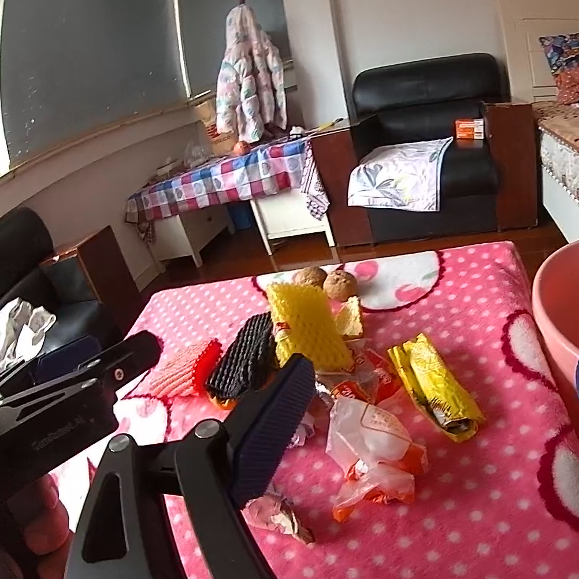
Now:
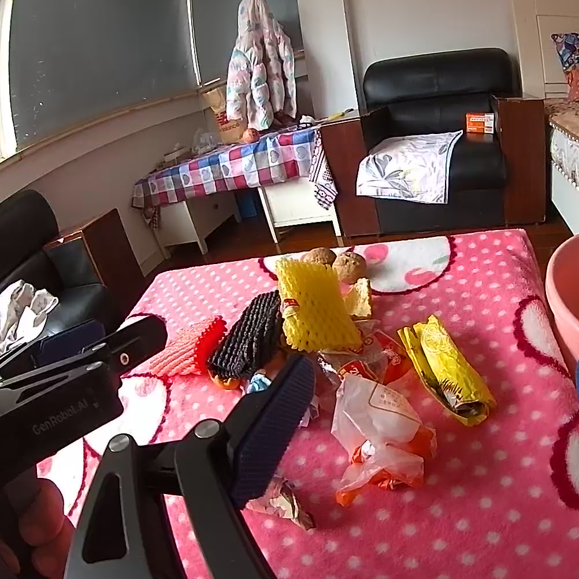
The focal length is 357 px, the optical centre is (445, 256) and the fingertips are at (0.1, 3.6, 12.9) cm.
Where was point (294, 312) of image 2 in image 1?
[286, 335]
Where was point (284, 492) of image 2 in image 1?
[284, 509]
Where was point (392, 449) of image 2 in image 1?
[384, 467]
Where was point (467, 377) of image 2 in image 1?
[455, 395]
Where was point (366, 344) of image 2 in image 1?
[358, 363]
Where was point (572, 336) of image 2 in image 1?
[558, 350]
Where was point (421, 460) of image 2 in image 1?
[412, 478]
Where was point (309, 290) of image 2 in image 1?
[300, 312]
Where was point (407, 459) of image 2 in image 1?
[398, 476]
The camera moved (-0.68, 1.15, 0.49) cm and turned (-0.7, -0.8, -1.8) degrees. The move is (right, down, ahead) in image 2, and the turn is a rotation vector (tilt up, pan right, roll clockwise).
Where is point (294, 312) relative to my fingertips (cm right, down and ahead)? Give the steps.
Same point in image 1: (286, 335)
Lens distortion: too large to triangulate
Estimated depth ~ 22.9 cm
Right of the camera ~ -10.4 cm
Down from the camera ~ 3.8 cm
Offset = (right, down, depth) - fingertips = (-10.4, 3.8, 22.9) - (0.1, 3.6, 12.9) = (-10.5, 0.2, 10.0) cm
Between the fingers? no
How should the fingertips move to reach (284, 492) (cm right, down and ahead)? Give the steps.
Same point in image 1: (284, 509)
Lens distortion: too large to triangulate
Estimated depth ~ 14.7 cm
Right of the camera ~ -8.7 cm
Down from the camera ~ 12.7 cm
Offset = (right, down, depth) - fingertips = (-8.7, 12.7, 14.7) - (0.1, 3.6, 12.9) = (-8.8, 9.1, 1.8) cm
Between the fingers? no
